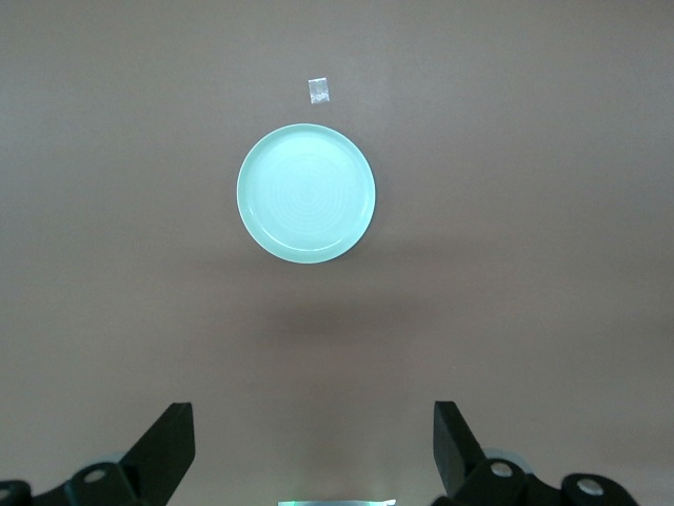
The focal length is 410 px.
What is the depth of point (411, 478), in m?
0.674
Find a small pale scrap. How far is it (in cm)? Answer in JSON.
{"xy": [319, 92], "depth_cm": 52.7}
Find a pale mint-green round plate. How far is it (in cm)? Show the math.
Location: (305, 187)
Endpoints: (306, 124), (306, 263)
Size in pixels = 263 − 124 = 139 px
Actual size ≈ 18.6 cm
Distance from the camera = focal length × actual size ÷ size in pixels = 410 × 18.6 ÷ 139 = 54.9 cm
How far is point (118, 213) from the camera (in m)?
0.569
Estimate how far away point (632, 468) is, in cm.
66.4
